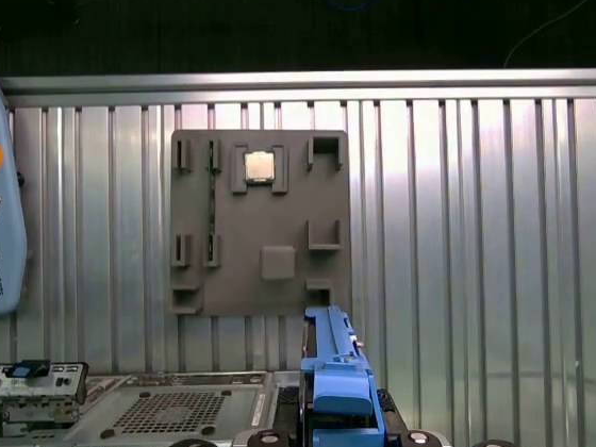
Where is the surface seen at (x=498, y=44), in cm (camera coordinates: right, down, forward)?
(64.4, -57.5, 132.9)

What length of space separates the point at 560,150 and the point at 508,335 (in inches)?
9.24

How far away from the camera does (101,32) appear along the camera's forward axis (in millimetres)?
1327

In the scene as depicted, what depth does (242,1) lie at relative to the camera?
4.359 feet

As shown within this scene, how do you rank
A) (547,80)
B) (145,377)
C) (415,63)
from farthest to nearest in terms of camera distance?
1. (415,63)
2. (547,80)
3. (145,377)

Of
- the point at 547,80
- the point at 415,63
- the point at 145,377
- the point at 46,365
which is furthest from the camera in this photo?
the point at 415,63

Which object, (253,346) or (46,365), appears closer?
(46,365)

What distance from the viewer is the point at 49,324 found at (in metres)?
0.50

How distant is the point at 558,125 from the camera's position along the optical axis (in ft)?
1.65

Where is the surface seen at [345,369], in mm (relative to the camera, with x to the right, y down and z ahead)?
(15, 47, 133)

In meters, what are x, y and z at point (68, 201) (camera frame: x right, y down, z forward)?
(-0.271, -0.026, 0.502)

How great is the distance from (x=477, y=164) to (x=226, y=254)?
319 millimetres

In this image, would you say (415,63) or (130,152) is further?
(415,63)

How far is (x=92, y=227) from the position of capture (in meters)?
0.50

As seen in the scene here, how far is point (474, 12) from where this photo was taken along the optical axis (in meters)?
1.33

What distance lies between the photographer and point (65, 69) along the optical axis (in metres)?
1.32

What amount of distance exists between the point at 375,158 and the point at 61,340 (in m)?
0.43

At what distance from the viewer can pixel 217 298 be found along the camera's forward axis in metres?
0.49

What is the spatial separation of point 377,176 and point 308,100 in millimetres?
122

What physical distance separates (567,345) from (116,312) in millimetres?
543

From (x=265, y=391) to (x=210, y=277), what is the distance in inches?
5.60

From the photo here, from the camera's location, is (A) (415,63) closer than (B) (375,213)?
No

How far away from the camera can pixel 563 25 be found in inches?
52.57
